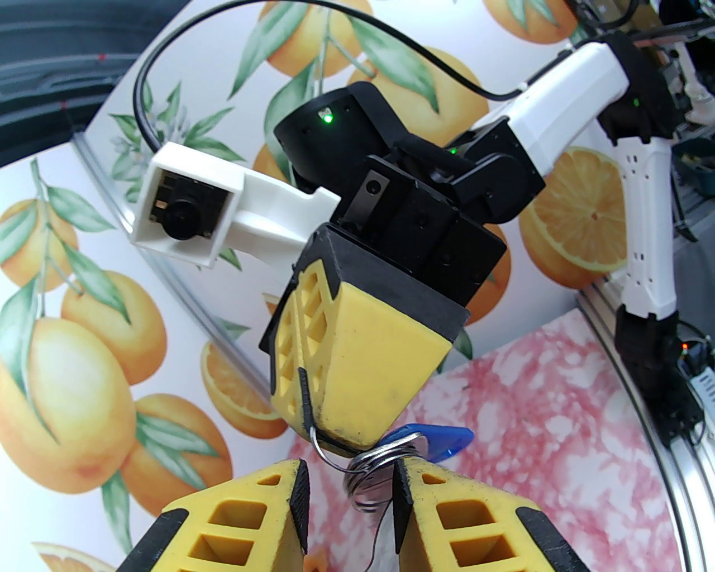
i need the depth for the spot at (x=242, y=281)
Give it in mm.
783 millimetres
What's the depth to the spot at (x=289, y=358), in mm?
116 millimetres
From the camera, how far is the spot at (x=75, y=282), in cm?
57.9 centimetres
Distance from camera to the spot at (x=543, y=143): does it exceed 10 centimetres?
Yes
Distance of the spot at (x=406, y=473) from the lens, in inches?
3.1 inches
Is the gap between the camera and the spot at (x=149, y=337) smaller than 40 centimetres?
No
